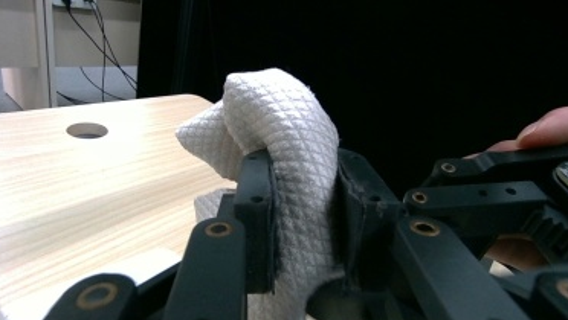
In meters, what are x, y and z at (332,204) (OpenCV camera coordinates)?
(0.013, 0.012, 0.093)

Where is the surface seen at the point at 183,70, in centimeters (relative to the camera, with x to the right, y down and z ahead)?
(-44.8, -40.0, 146.2)

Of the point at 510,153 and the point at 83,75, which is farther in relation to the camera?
the point at 83,75

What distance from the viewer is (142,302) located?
0.06 metres

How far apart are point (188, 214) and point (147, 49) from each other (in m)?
1.32

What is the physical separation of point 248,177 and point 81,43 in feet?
5.72

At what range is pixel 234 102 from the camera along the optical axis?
0.320ft

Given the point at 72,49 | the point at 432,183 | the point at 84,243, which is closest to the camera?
the point at 432,183

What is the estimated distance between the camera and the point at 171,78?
1540 mm

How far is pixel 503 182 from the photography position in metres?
0.14

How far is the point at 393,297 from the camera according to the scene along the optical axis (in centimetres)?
7.1

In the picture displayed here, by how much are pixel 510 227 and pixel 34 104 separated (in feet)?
6.43

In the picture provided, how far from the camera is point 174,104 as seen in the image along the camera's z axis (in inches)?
23.58

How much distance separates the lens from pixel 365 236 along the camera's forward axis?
77 mm

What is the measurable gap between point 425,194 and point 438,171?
18 millimetres

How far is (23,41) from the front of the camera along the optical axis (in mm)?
1320

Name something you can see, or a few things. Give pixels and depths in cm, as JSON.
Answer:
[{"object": "cloth", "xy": [280, 124], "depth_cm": 9.5}]

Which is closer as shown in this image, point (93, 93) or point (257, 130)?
point (257, 130)
